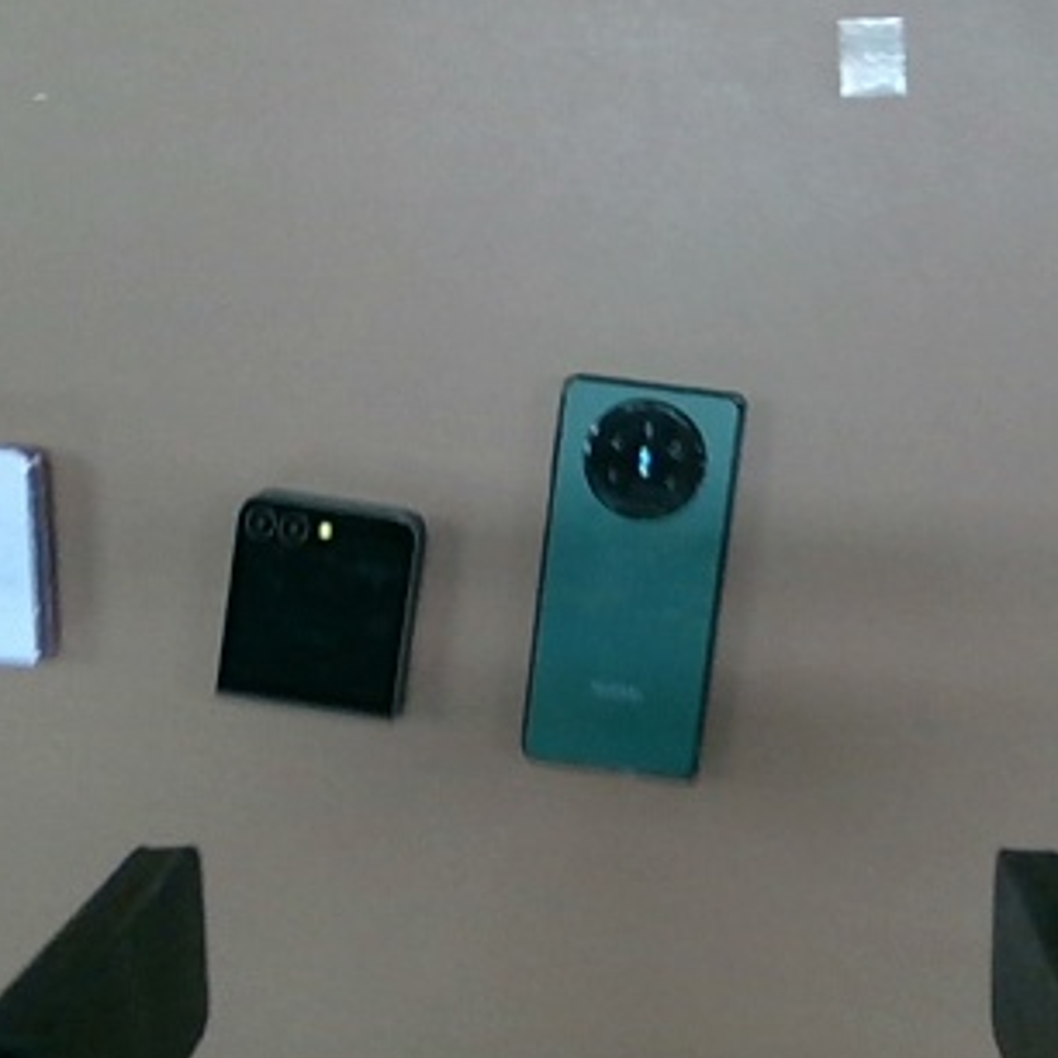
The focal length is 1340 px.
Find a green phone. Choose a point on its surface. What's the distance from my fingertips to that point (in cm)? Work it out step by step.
Where the fingertips would meet: at (601, 881), depth ~ 16.4 cm
Green phone: at (648, 454), depth ~ 52.1 cm
Ahead = object depth - fingertip depth = 52.1 - 16.4 = 35.7 cm
Right of the fingertips ~ -0.4 cm
Down from the fingertips ~ -3.1 cm
Total distance = sqrt(ahead**2 + right**2 + down**2) = sqrt(35.7**2 + (-0.4)**2 + (-3.1)**2) = 35.8 cm
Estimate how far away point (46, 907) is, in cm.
55.1
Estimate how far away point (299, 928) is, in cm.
55.0
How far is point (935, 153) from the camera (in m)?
0.519
